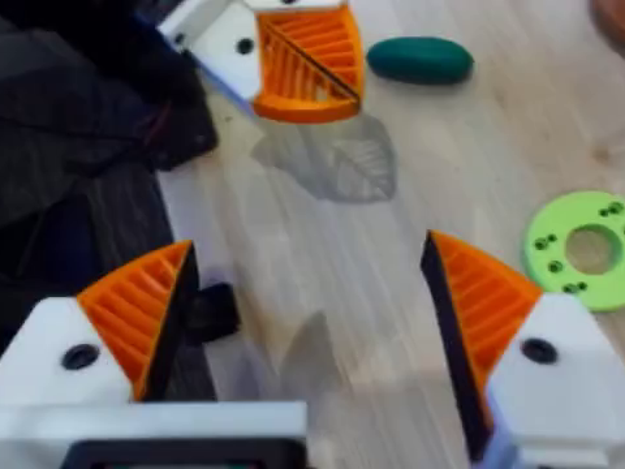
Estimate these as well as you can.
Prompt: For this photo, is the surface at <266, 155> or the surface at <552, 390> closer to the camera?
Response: The surface at <552, 390>.

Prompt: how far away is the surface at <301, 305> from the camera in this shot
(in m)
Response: 0.415 m.

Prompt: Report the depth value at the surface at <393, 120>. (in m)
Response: 0.431 m.

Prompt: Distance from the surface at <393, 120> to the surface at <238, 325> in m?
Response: 0.229 m.

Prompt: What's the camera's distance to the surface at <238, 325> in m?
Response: 0.415 m.

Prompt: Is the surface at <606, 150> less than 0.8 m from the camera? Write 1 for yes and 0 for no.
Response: 1

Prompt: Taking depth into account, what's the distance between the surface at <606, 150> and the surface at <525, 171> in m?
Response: 0.062 m.

